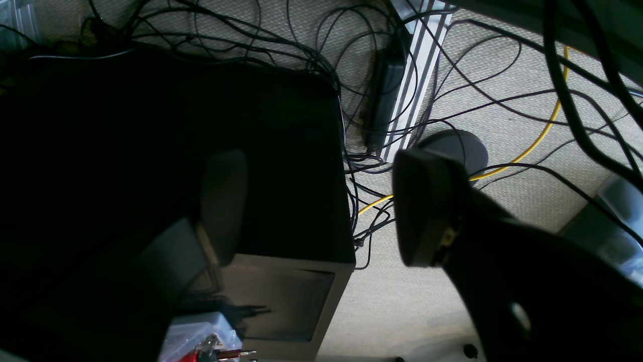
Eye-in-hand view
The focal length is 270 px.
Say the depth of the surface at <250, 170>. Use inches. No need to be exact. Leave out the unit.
12
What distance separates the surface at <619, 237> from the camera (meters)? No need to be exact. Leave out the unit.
0.77
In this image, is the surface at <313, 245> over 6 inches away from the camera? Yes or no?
Yes.
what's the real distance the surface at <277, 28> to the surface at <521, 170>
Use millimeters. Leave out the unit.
736
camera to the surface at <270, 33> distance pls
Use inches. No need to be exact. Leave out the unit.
21
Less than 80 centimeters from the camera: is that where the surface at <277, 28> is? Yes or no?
Yes.
